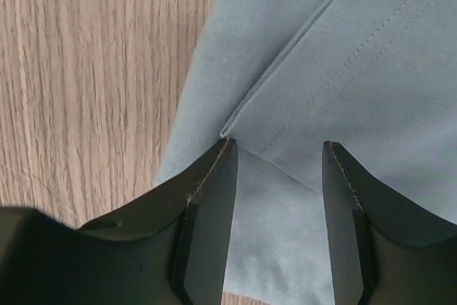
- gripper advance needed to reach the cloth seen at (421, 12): 33mm.
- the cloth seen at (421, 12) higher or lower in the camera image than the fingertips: Higher.
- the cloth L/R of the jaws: Right.
